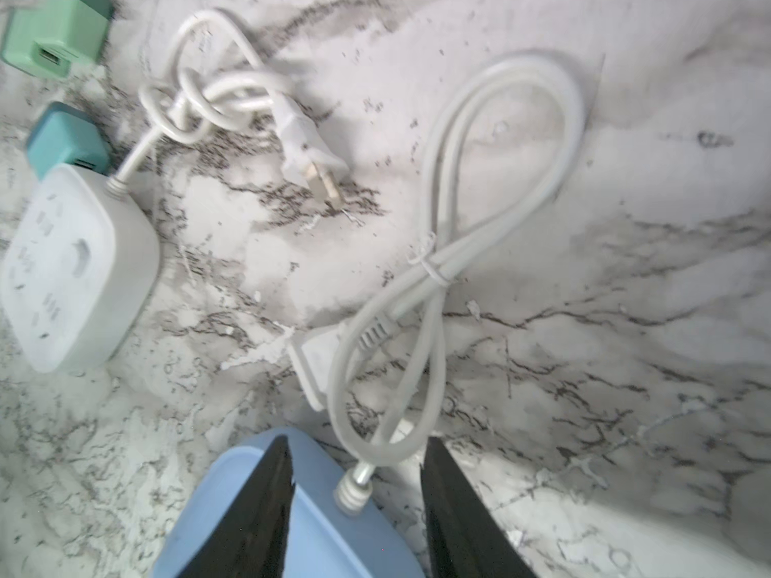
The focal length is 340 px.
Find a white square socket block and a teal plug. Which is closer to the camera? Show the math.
White square socket block: at (82, 256), depth ≈ 18.5 cm
Teal plug: at (65, 139), depth ≈ 21.8 cm
Compare the depths: 18.5 < 21.8
Closer to the camera: white square socket block
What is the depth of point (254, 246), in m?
0.18
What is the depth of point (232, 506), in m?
0.07
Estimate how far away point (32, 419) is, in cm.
24.3
